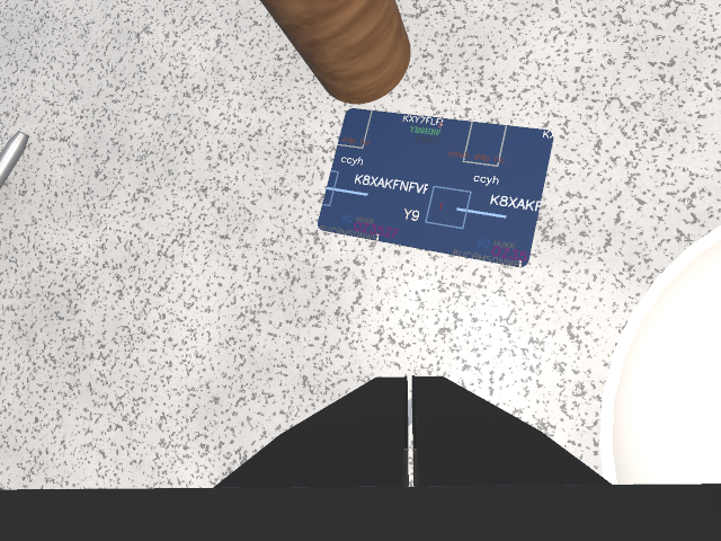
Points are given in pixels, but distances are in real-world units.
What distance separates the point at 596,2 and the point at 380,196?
0.113 metres

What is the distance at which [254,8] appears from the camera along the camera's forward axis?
23.2 cm

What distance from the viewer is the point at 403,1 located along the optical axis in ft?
0.684

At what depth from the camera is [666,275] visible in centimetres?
12.3

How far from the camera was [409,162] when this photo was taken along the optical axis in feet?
0.638

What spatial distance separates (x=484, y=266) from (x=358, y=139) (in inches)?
2.96

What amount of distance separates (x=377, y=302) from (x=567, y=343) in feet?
0.234

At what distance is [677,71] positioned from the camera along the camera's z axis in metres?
0.169

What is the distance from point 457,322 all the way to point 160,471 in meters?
0.137

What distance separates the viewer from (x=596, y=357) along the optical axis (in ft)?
0.531

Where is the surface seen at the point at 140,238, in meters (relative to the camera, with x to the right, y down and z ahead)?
(-0.099, -0.015, 0.230)

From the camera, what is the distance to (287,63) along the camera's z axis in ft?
0.726

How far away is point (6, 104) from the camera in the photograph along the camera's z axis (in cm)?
27.1

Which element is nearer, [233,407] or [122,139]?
[233,407]

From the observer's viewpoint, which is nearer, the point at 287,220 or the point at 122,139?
the point at 287,220

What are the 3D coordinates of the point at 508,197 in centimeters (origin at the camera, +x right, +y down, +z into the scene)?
(5.6, -2.8, 18.0)
